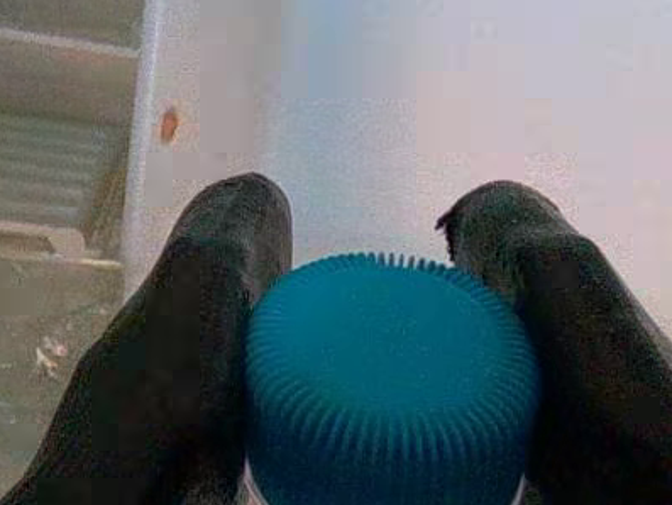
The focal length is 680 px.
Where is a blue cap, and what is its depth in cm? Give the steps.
Position in the image: (393, 370)
Edge pixels: (251, 411), (535, 411)
Apparent span = 535 - 251 = 284 px
Actual span ~ 2.7 cm
Depth = focal length * actual span / apparent span = 680 * 2.7 / 284 = 6.5 cm
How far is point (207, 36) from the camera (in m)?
0.262
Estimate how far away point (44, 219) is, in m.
0.530
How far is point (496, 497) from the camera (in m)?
0.064
